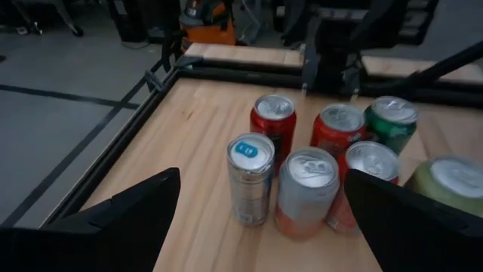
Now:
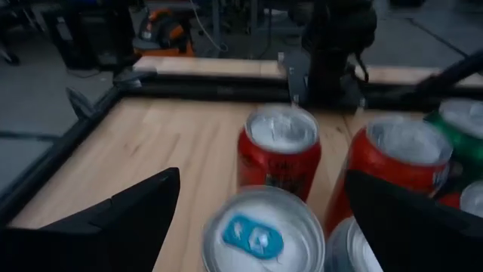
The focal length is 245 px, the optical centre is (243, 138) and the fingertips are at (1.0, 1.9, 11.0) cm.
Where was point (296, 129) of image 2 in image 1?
[282, 107]
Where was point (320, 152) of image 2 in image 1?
[295, 120]
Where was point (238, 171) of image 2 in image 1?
[250, 130]
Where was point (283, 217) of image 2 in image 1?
[260, 144]
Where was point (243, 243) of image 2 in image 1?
[242, 151]
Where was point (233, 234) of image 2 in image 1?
[239, 148]
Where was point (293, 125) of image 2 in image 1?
[281, 106]
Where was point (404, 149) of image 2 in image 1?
[338, 123]
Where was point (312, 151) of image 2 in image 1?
[289, 119]
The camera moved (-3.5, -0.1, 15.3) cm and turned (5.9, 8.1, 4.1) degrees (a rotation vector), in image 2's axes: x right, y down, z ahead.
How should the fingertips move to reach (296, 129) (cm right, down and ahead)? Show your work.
Same point in image 1: (282, 107)
Lens distortion: small
Corrected for the turn = (282, 107) rotated by (-5.9, -8.1, -4.1) degrees = (246, 131)
Disparity in x = 246 − 296 = -50 px
Pixels from centre = 246 − 243 = 3 px
Depth = (focal length × move right − pixels from centre × move ahead) / disparity = (245 × (-3.5) − 3 × 15.3) / (-50) = (-857.5 − 45.9) / (-50) = -903.4 / (-50) = 18.1 cm
Right of the camera = (x − centre x) × depth / focal length = (296 − 243) × 18.1 / 245 = 3.9 cm
Down from the camera = (y − centre y) × depth / focal length = (129 − 138) × 18.1 / 245 = -0.7 cm
Offset = (right, down, depth) − fingertips = (3.9, -0.7, 18.1) − (1.0, 1.9, 11.0) = (2.9, -2.6, 7.1) cm
Is that point where the fingertips would close? no
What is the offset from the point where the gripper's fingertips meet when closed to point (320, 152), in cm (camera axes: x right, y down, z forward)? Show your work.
Same point in image 1: (295, 120)
Lens distortion: small
Corrected for the turn = (295, 120) rotated by (-5.9, -8.1, -4.1) degrees = (259, 143)
Disparity in x = 259 − 320 = -61 px
Pixels from centre = 259 − 243 = 16 px
Depth = (focal length × move right − pixels from centre × move ahead) / disparity = (245 × (-3.5) − 16 × 15.3) / (-61) = (-857.5 − 244.8) / (-61) = -1102.3 / (-61) = 18.1 cm
Right of the camera = (x − centre x) × depth / focal length = (320 − 243) × 18.1 / 245 = 5.7 cm
Down from the camera = (y − centre y) × depth / focal length = (152 − 138) × 18.1 / 245 = 1.0 cm
Offset = (right, down, depth) − fingertips = (5.7, 1.0, 18.1) − (1.0, 1.9, 11.0) = (4.7, -0.9, 7.1) cm
Is that point where the fingertips would close? no
